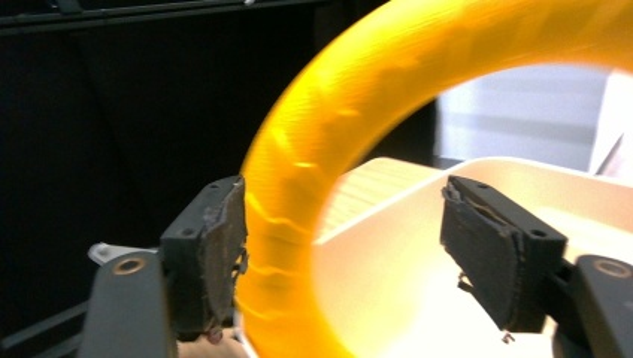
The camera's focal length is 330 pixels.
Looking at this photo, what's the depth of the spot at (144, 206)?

roughly 117.9 centimetres

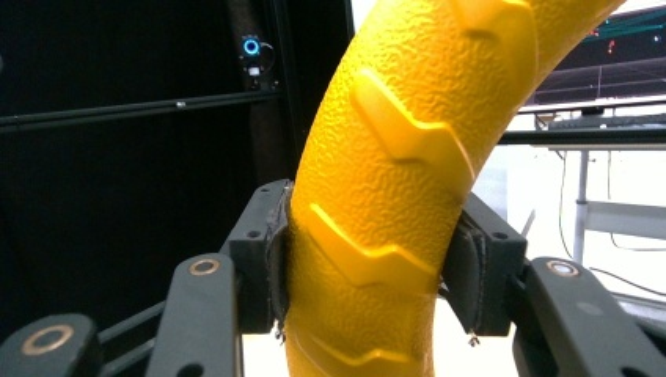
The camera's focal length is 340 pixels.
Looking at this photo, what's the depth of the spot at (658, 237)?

roughly 140.5 centimetres

